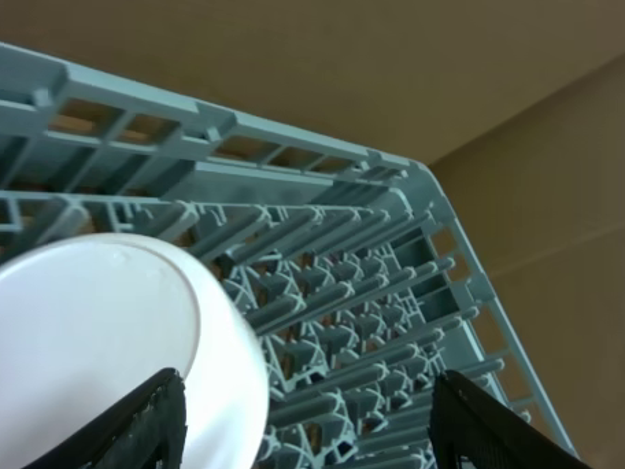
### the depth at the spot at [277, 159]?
About 0.349 metres from the camera.

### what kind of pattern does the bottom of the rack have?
it has an open lattice of repeating holes with rows of prongs sticking up.

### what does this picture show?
a tilted close-up of a grey plastic dish rack with a round white plate or similar dish at the lower left, and dark gripper fingers at the bottom edge.

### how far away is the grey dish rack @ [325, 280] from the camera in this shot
0.380 metres from the camera.

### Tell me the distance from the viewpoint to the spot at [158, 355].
About 0.148 metres from the camera.

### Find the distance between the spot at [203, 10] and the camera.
Estimated at 0.271 metres.

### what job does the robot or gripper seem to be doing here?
it looks like it's putting a dish into a rack or taking one out.

